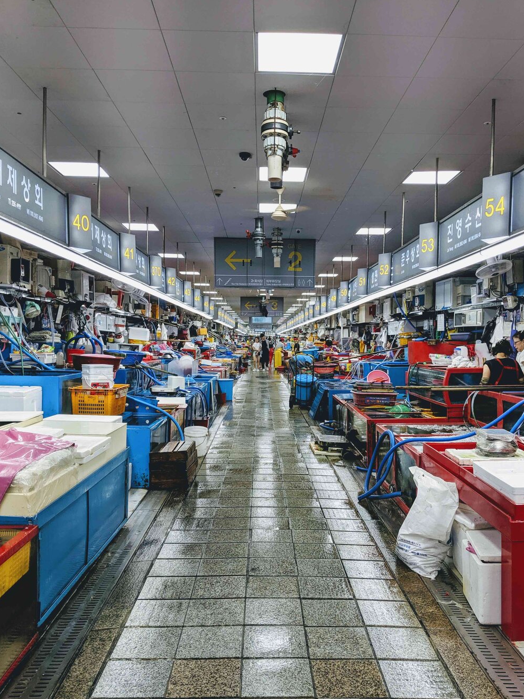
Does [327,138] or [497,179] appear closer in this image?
[497,179]

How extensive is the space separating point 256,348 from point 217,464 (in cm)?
2182

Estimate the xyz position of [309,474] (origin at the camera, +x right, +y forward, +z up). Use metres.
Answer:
(0.59, 5.00, -1.55)

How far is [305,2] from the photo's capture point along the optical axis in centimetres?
291

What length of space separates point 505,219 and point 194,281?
12905 mm

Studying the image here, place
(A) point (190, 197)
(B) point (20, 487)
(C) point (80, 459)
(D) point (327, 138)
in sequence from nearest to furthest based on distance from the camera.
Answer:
(B) point (20, 487), (C) point (80, 459), (D) point (327, 138), (A) point (190, 197)

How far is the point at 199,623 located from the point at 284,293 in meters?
18.8

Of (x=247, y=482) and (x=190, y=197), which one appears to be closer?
(x=247, y=482)

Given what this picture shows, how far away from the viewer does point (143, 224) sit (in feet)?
28.6

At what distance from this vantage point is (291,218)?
27.0 ft

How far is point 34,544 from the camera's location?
204cm

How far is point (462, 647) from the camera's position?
2.15 m

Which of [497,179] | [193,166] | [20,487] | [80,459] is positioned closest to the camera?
[20,487]

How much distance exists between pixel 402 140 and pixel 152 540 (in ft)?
16.8

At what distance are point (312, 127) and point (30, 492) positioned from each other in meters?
4.52

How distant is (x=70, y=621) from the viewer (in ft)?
7.66

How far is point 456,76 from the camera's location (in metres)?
3.69

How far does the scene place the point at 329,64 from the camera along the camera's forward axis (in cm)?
356

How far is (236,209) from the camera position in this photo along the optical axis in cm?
774

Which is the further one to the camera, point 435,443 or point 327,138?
point 327,138

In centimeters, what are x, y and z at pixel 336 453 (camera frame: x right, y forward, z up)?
(107, 587, -151)

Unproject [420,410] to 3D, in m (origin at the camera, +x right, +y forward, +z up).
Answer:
(2.15, 5.50, -0.83)

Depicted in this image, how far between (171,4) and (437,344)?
712 centimetres
